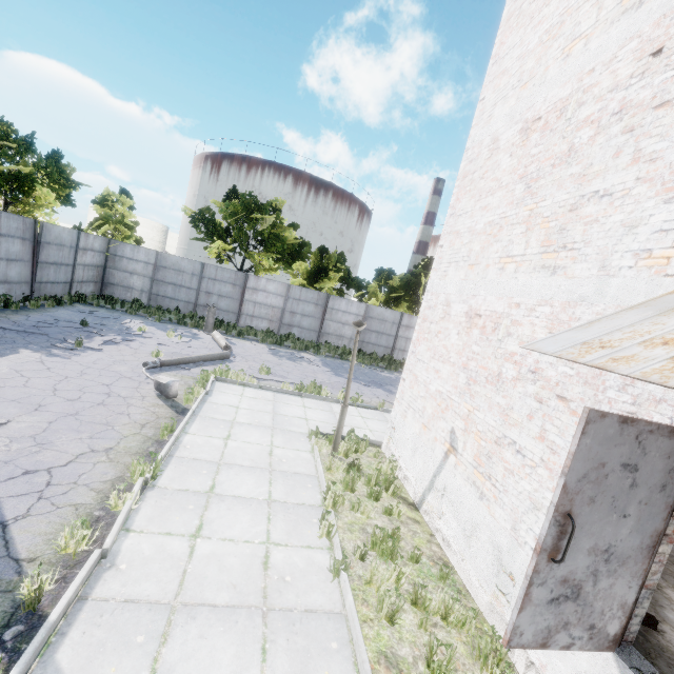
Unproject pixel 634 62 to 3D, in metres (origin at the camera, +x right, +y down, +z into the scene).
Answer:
(3.75, -3.46, 4.25)

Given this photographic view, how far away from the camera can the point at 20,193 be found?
19.5 m

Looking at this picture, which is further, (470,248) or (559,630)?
(470,248)

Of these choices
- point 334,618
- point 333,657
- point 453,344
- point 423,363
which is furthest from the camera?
point 423,363

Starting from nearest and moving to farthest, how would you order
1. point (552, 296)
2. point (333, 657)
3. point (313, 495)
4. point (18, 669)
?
1. point (18, 669)
2. point (333, 657)
3. point (552, 296)
4. point (313, 495)

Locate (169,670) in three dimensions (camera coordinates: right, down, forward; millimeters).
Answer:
(-1562, 3100, 3135)

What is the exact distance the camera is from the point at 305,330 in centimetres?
2444

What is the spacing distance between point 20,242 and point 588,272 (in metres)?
20.0

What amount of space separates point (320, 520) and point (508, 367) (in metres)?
3.85

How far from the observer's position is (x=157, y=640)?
3350mm

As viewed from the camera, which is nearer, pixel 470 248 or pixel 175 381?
pixel 470 248

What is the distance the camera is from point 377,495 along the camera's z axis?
21.8 ft

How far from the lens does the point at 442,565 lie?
507 centimetres

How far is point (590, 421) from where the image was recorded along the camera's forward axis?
2.62 metres

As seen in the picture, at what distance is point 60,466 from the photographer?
5.45m

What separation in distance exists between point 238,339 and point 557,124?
1686 cm

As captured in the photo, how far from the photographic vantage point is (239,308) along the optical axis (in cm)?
2330

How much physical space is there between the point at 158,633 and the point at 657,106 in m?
7.85

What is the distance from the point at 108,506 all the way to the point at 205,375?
6.23 metres

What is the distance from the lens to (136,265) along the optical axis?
862 inches

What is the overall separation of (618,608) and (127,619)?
472 centimetres

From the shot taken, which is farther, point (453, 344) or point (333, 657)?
point (453, 344)

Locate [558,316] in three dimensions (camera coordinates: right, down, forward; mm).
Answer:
(2970, -275, 4516)
